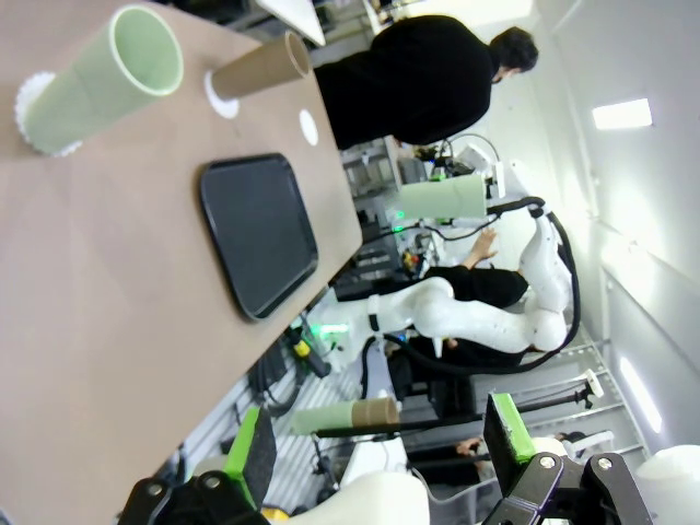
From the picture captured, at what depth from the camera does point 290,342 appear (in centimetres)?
98.0

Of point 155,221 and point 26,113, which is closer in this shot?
point 26,113

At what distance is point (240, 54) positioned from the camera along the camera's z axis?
0.727 m

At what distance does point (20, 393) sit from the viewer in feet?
0.803

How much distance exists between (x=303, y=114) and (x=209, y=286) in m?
0.640

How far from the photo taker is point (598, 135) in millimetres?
3079

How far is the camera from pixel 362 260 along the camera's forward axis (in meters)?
2.949

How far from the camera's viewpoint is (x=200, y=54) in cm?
59.3

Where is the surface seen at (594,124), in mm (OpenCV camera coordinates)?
(2329, -1373, 3112)

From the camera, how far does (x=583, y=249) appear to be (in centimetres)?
405.4

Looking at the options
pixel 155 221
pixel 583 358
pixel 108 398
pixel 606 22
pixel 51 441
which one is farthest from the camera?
pixel 583 358

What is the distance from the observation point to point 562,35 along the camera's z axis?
122.67 inches

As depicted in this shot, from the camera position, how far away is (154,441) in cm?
37.9

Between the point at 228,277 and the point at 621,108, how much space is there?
3.240m

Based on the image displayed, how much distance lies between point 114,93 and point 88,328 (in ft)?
0.742

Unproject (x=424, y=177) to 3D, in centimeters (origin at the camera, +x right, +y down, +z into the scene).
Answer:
(51.0, -61.2, 260.4)

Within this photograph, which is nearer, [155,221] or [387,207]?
[155,221]

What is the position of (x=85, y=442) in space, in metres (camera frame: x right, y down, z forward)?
(-0.250, 0.165, 0.296)

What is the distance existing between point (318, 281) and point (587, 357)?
13.245ft

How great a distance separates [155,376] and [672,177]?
3.079 metres

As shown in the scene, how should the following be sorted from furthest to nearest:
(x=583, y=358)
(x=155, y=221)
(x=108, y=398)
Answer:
(x=583, y=358), (x=155, y=221), (x=108, y=398)

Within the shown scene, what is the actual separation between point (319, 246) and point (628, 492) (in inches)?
34.78

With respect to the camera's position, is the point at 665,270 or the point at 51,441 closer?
the point at 51,441
